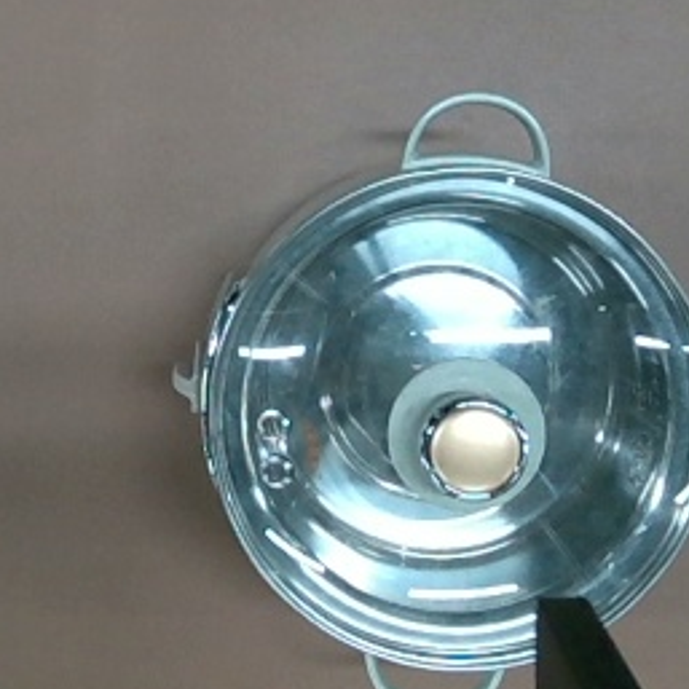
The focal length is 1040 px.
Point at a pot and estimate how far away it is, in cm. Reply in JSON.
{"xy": [449, 384], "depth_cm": 45.5}
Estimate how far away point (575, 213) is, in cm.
49.2
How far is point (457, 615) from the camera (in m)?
0.53
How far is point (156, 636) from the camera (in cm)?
63.5
